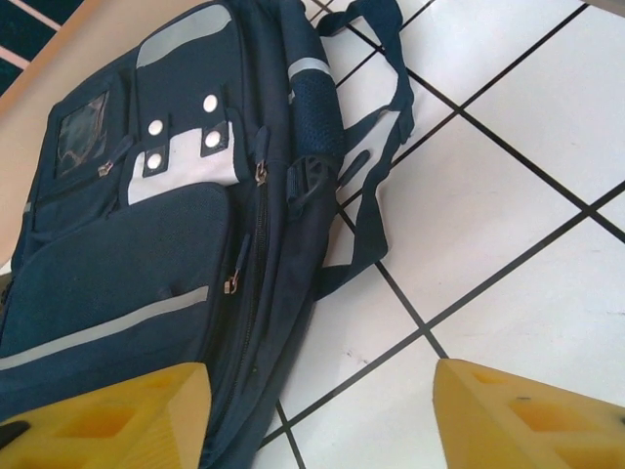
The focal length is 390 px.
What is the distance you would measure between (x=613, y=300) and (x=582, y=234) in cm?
3.4

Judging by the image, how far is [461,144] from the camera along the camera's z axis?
0.781ft

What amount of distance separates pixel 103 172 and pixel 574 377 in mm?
372

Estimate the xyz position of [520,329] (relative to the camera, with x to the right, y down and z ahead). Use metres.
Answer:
(0.100, 0.044, 0.185)

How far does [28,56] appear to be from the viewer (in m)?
0.407

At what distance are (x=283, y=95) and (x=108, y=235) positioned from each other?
17.5cm

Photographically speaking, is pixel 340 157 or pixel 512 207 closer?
pixel 512 207

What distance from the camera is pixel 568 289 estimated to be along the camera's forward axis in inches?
7.11

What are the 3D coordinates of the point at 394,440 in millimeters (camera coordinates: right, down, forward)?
(42, 102, 195)

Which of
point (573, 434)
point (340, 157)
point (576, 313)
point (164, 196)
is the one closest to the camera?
point (573, 434)

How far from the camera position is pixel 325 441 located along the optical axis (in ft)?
0.695

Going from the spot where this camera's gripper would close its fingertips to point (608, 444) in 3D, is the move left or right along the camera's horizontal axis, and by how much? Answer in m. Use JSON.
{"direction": "right", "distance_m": 0.042}

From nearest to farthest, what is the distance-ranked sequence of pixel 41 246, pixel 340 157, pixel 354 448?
pixel 354 448, pixel 340 157, pixel 41 246

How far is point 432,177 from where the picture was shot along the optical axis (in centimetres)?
24.0

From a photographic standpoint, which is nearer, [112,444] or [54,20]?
[112,444]

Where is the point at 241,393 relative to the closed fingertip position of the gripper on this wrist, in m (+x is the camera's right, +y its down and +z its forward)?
(-0.040, 0.049, 0.115)

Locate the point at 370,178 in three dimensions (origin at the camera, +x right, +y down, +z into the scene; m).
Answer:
(0.039, -0.040, 0.258)

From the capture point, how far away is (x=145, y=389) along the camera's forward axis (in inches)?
2.98

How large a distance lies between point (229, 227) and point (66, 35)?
1.106ft

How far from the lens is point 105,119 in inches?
14.66

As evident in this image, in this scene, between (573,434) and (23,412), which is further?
(23,412)

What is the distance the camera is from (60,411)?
0.068m

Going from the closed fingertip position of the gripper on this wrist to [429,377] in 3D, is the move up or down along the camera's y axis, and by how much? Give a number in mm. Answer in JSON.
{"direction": "down", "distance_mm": 37}

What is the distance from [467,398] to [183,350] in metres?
0.179

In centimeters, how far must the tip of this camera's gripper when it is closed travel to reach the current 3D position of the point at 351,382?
13.4

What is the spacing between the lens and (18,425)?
0.064m

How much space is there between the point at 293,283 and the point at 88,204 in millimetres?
234
